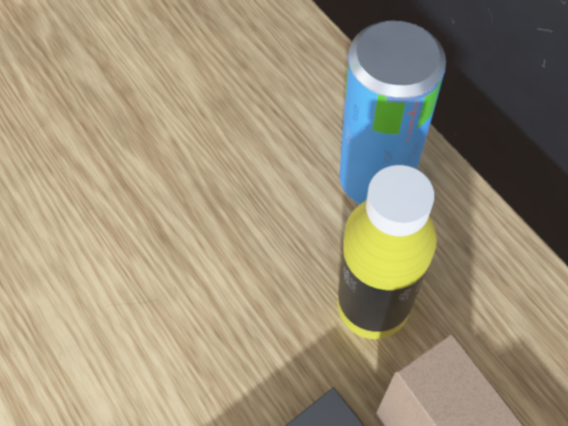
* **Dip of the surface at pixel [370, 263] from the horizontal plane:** 70 degrees
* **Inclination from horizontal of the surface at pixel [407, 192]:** 0 degrees
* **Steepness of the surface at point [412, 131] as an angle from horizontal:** 90 degrees
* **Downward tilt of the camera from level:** 62 degrees
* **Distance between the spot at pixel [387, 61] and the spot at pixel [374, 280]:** 4.6 inches
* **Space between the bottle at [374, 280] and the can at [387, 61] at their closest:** 1.7 inches
